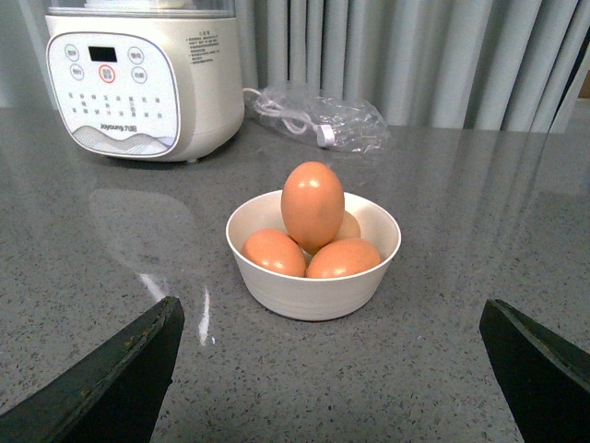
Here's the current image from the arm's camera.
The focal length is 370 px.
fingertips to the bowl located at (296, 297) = 4.7 in
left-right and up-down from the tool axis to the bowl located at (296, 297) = left 0.3 in, then down 3.0 in
